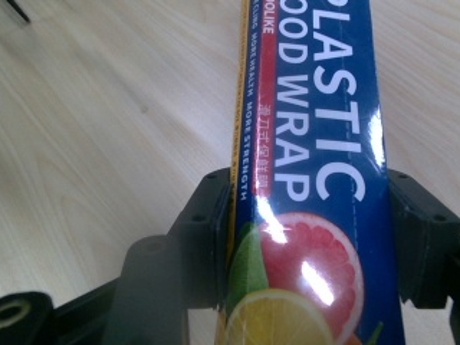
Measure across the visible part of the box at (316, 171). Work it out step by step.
Physical size ~ 4.1 cm
Endpoints: (232, 171), (385, 172)
Apparent size = sqrt((385 - 232)**2 + (172 - 171)**2) = 153 px
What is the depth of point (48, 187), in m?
0.215
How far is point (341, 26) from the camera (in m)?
0.097
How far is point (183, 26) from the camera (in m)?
0.262
